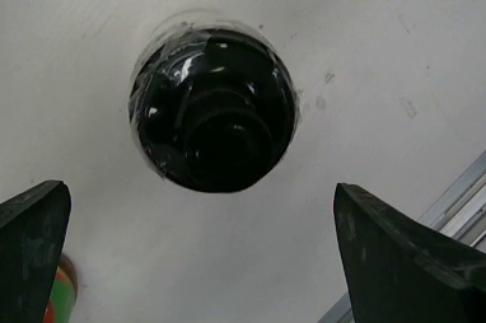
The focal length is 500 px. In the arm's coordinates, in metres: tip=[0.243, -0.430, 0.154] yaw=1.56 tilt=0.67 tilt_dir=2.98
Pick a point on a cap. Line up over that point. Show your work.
Cap: at (213, 115)
Going straight down, the gripper lands at: (199, 193)
Offset right in the picture ≈ 0.003 m
Offset up in the picture ≈ 0.026 m
Picture right, in the arm's axes = (cos(yaw), sin(yaw)) = (cos(1.56), sin(1.56)) = (0.011, 1.000)
Picture up, in the arm's axes = (-sin(yaw), cos(yaw)) = (-1.000, 0.011)
Move = offset right × picture right + offset up × picture up = 0.003 × (0.011, 1.000) + 0.026 × (-1.000, 0.011) = (-0.026, 0.003) m
New position = tip + move = (0.243, -0.430) + (-0.026, 0.003) = (0.217, -0.427) m
Distance to move = √((-0.026)² + 0.003²) = 0.026 m
Already lined up (within 0.02 m)? 0.026 ≥ 0.02, so no
